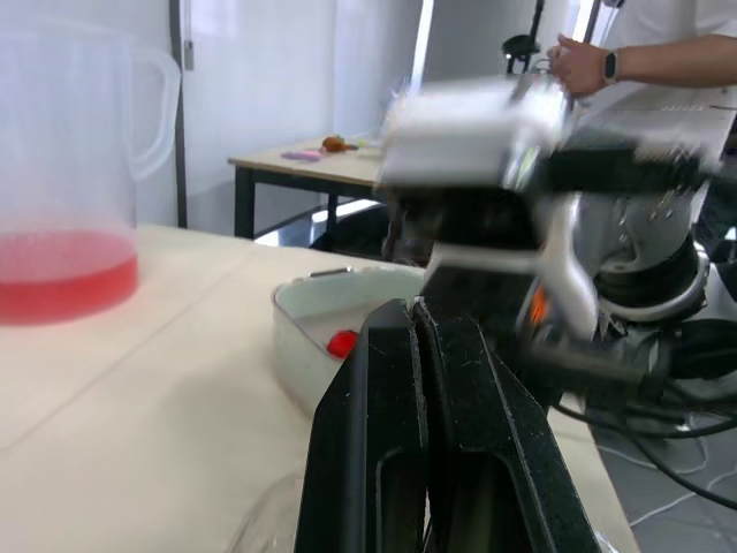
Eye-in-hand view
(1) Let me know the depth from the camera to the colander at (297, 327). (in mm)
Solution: Maybe 325 mm.
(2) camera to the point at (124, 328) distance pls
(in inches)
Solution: 17.4 in from the camera.
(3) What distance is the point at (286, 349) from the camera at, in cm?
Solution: I'd say 35.2 cm.
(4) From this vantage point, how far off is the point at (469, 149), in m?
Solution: About 0.107 m.
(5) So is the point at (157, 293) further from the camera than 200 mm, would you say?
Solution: Yes.
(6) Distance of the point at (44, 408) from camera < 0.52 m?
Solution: Yes.
